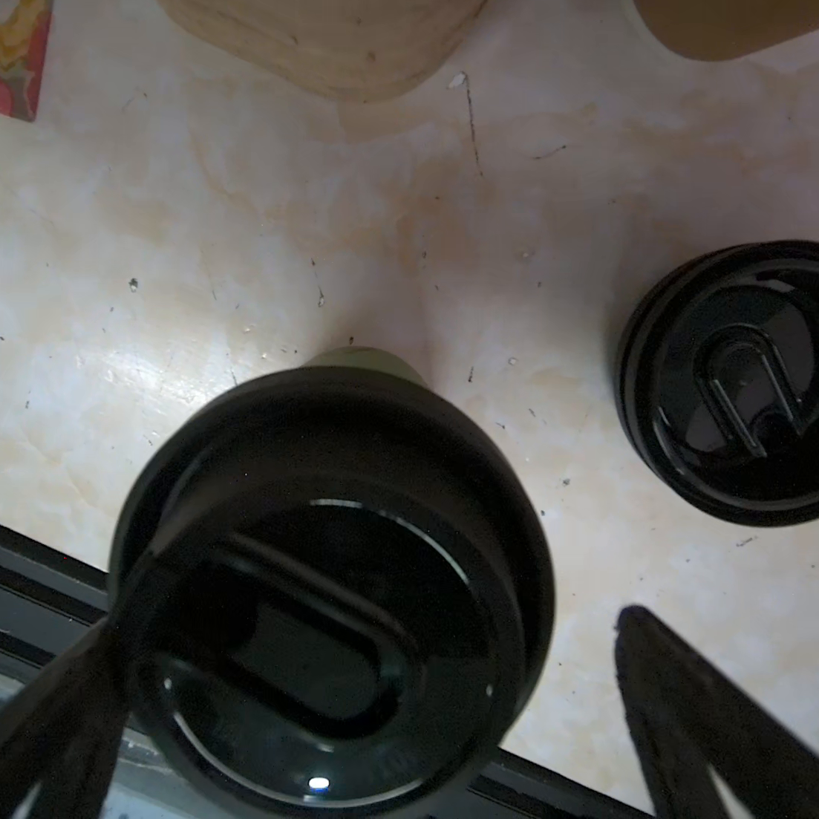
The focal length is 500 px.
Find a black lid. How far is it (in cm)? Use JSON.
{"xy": [772, 362], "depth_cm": 18.2}
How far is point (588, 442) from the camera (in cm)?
20.8
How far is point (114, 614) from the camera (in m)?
0.086
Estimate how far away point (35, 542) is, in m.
0.225
